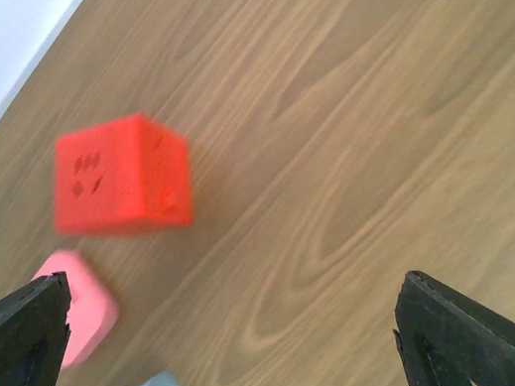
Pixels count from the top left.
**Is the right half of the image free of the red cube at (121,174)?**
yes

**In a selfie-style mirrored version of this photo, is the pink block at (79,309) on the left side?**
no

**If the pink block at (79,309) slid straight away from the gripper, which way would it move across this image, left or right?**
left

